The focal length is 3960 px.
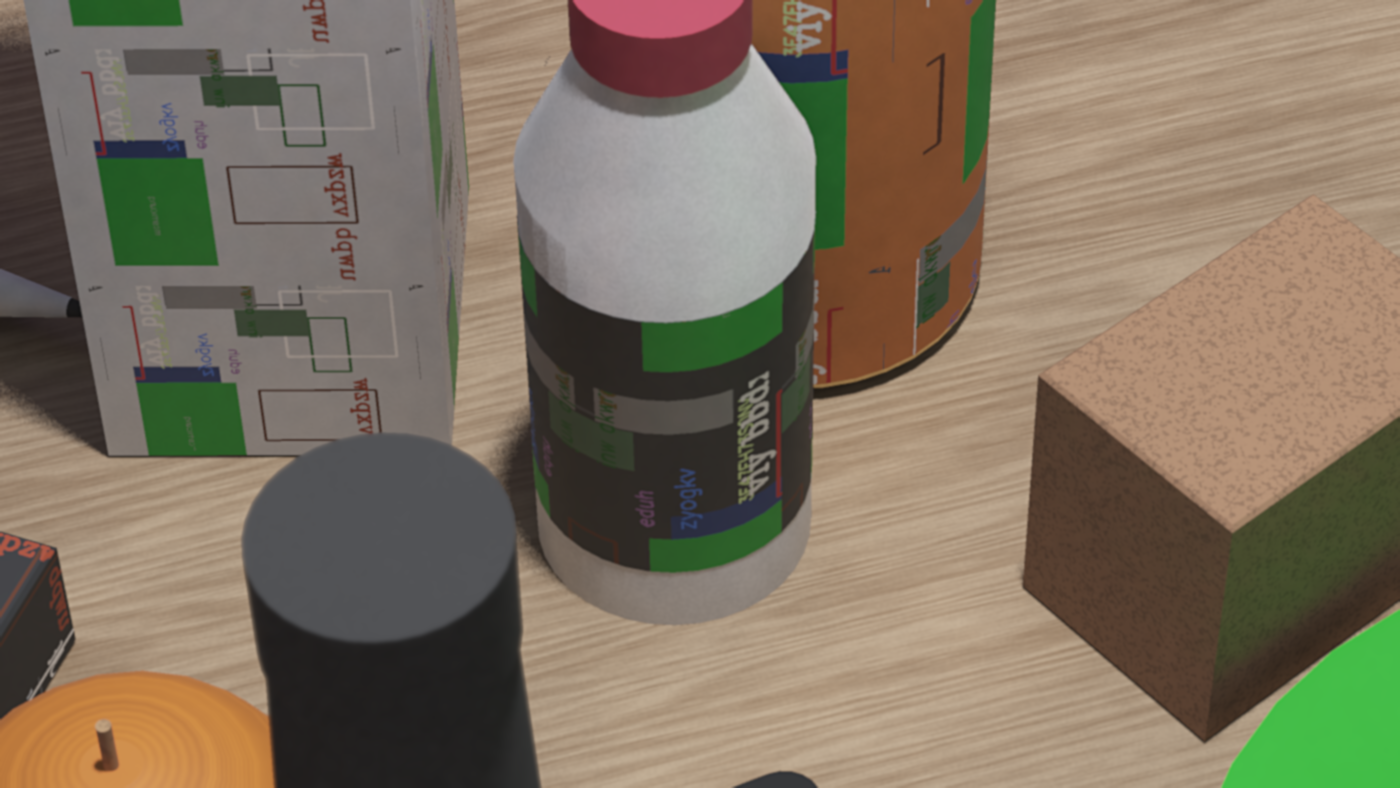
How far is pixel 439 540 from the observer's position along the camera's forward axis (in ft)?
1.416

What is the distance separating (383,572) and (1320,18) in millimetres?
442

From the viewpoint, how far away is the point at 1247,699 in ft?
2.301

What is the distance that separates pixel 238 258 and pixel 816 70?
0.358 feet

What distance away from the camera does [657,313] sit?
659mm

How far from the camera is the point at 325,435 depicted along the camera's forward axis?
744mm

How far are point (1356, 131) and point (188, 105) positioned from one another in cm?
25.4

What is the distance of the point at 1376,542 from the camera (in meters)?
0.699

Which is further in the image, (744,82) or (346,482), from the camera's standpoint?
(744,82)

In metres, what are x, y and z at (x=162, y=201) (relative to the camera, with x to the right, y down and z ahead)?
(-0.095, -0.034, 0.698)

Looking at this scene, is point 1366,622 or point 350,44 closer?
point 350,44

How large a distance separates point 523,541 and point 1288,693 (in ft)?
0.475

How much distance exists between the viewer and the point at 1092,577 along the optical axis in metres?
0.702

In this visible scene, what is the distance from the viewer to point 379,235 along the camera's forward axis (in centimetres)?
70.4

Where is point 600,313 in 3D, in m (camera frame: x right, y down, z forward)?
(-0.017, -0.013, 0.663)

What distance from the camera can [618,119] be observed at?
2.108 feet

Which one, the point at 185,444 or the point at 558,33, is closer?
the point at 185,444
